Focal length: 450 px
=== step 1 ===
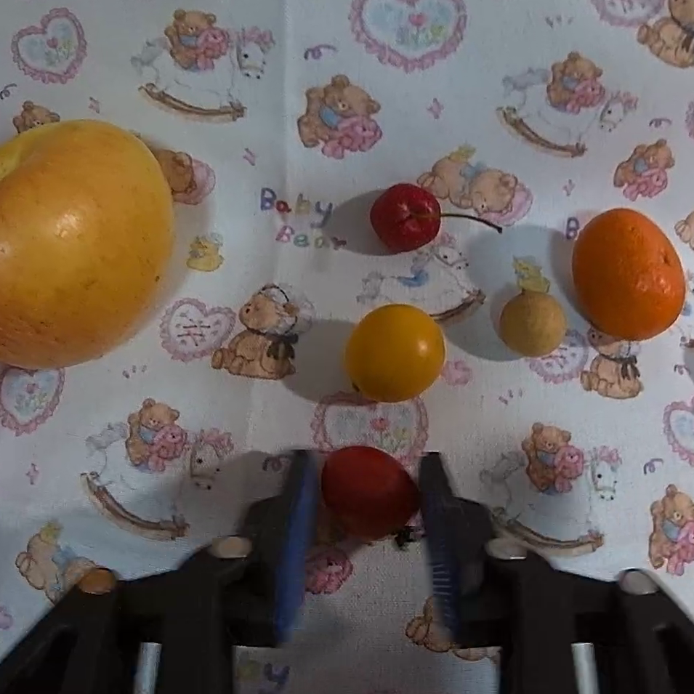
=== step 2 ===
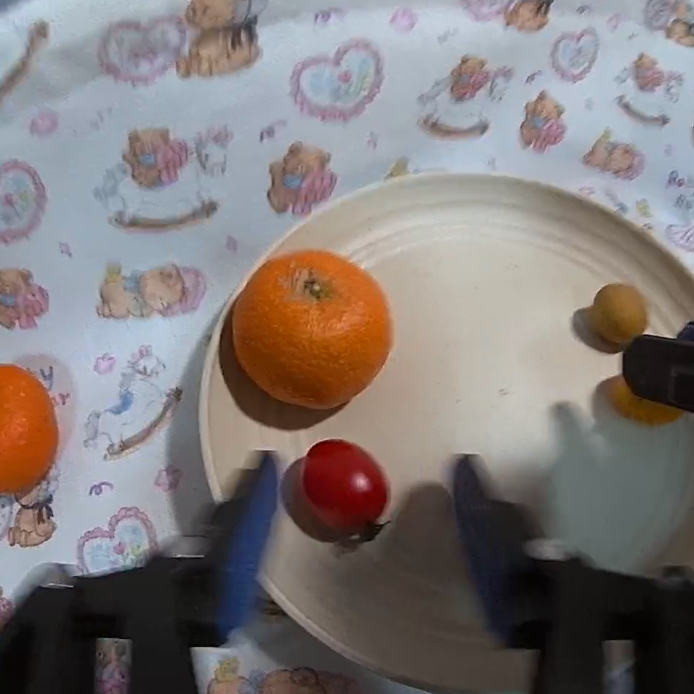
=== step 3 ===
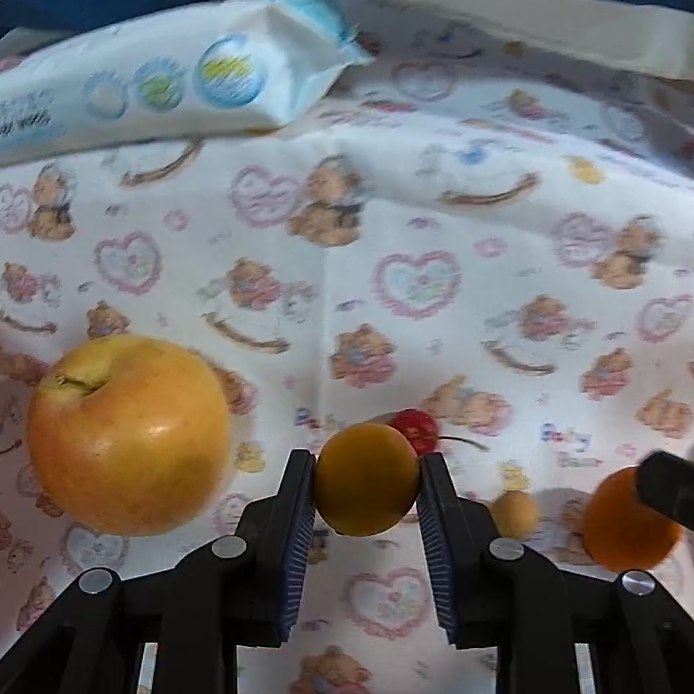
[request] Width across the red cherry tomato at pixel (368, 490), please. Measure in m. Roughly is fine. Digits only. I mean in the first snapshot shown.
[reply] 0.02
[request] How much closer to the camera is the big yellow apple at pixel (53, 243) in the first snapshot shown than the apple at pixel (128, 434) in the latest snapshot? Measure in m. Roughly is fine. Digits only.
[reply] 0.04
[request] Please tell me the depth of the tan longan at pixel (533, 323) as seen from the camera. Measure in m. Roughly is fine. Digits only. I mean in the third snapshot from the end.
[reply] 0.14
